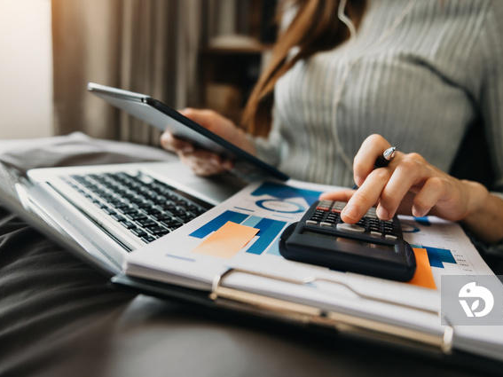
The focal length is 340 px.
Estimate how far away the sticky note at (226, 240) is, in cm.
28.3
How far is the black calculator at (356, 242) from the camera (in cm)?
25.7
